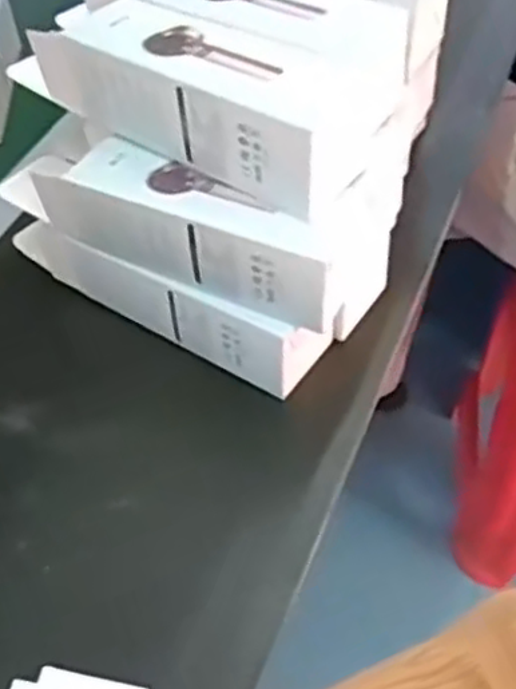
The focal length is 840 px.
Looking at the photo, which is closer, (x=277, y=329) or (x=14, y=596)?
(x=14, y=596)

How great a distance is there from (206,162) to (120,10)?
0.10m

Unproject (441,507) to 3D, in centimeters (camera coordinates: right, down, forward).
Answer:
(28.4, 25.3, 128.4)

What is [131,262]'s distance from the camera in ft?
1.69

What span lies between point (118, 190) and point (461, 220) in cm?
59.7

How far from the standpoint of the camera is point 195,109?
17.60 inches

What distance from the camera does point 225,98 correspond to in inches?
16.86

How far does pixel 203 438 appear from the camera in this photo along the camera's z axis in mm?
522

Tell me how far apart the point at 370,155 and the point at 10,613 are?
0.32 m

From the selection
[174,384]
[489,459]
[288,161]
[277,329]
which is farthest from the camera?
[489,459]

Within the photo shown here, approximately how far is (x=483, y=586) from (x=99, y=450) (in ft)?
2.82

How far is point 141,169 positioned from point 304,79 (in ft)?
0.36

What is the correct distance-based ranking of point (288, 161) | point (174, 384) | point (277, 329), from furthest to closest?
point (174, 384) > point (277, 329) > point (288, 161)

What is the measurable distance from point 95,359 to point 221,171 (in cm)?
15.4

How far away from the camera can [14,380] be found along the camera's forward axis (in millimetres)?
537

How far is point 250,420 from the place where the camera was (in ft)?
1.74

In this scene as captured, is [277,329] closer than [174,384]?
Yes

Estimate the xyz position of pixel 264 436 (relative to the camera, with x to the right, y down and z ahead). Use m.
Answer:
(0.004, 0.058, 0.523)

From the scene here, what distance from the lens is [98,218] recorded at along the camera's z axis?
499 millimetres

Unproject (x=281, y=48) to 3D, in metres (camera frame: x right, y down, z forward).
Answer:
(0.012, -0.154, 0.450)

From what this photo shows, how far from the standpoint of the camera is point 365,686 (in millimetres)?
306

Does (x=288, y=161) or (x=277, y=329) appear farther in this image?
(x=277, y=329)

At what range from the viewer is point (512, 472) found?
3.607ft
